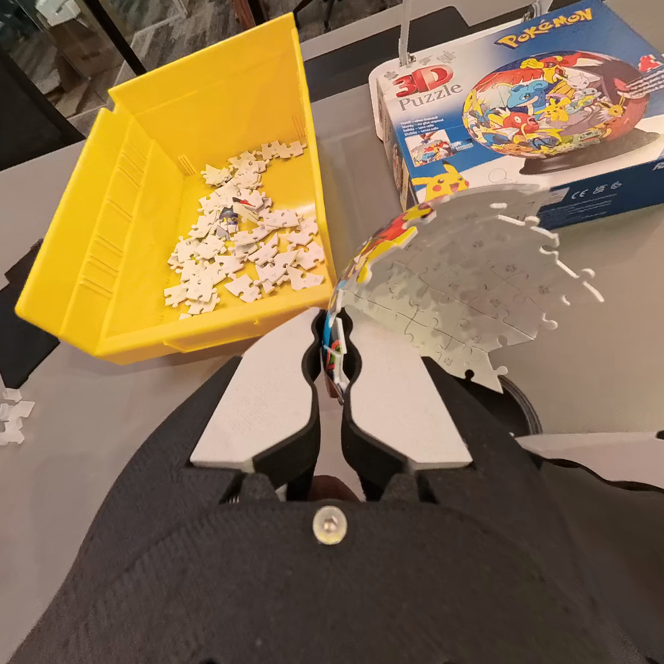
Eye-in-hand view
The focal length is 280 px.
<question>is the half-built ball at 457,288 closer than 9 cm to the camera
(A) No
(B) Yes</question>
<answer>A</answer>
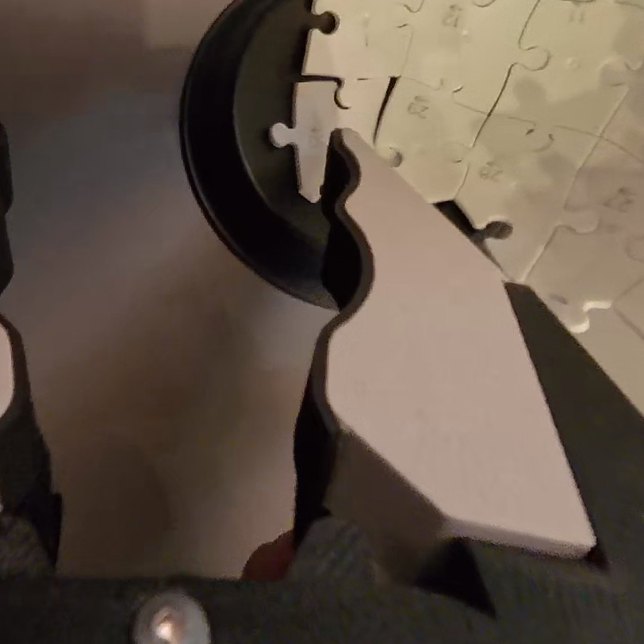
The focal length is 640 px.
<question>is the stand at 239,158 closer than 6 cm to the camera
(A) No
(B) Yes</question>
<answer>A</answer>
